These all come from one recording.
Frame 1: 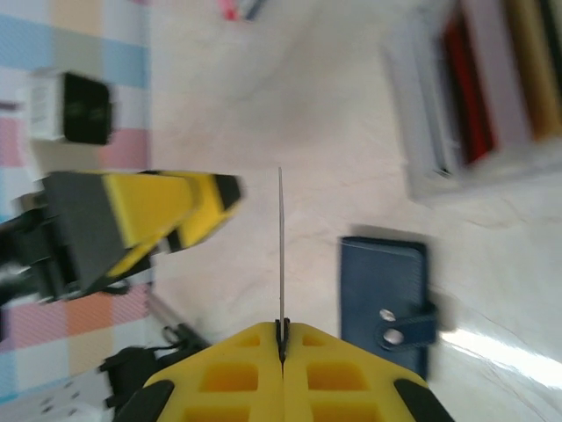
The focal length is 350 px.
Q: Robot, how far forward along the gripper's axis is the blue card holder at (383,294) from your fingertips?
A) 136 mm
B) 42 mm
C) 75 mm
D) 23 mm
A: A
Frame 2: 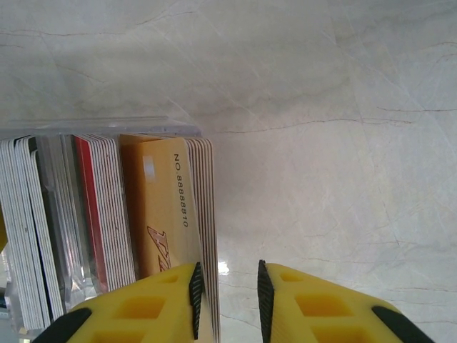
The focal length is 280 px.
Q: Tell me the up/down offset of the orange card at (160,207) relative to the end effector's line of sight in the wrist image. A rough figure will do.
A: Up: 15 mm
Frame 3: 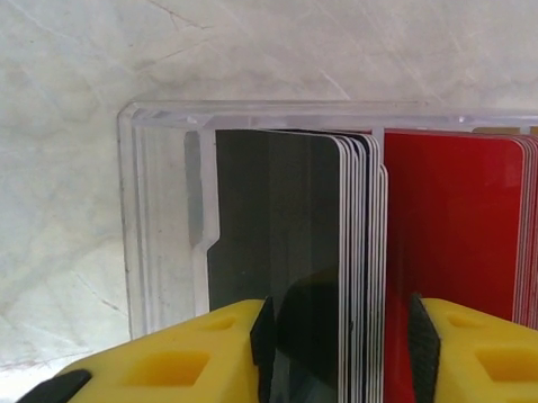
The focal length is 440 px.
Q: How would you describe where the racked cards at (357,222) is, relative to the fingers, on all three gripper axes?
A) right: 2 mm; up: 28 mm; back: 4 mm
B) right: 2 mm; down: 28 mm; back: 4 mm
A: A
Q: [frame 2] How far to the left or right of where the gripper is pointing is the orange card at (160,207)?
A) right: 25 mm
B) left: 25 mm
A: B
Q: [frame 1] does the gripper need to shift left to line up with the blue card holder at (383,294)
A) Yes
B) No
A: B
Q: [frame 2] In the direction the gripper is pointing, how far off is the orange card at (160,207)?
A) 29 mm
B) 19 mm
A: B
